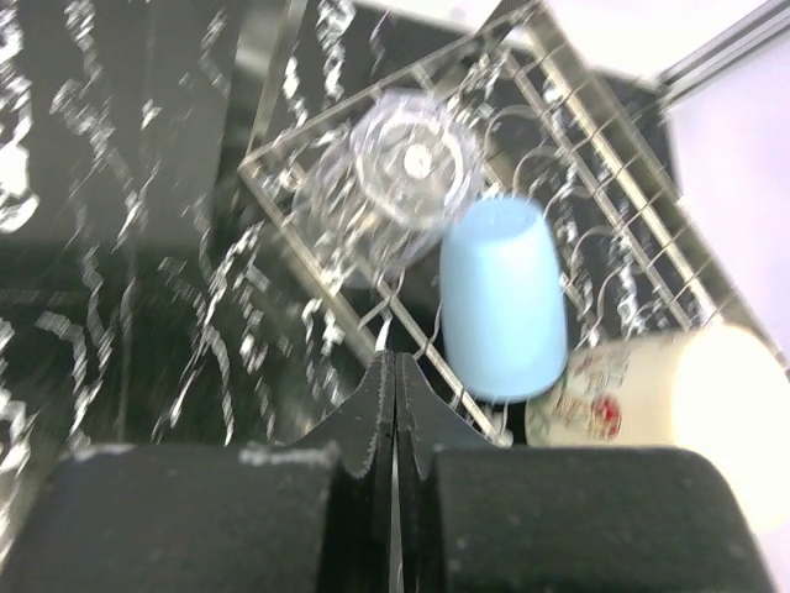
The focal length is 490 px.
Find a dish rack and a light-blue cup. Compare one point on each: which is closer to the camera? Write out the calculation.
Dish rack: at (561, 142), depth ~ 45.7 cm
Light-blue cup: at (503, 308), depth ~ 26.7 cm
Compare the depths: 26.7 < 45.7
Answer: light-blue cup
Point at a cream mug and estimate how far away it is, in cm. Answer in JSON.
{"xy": [706, 392], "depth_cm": 23.9}
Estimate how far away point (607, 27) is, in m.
0.495
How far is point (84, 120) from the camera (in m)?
0.295
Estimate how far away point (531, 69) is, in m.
0.458
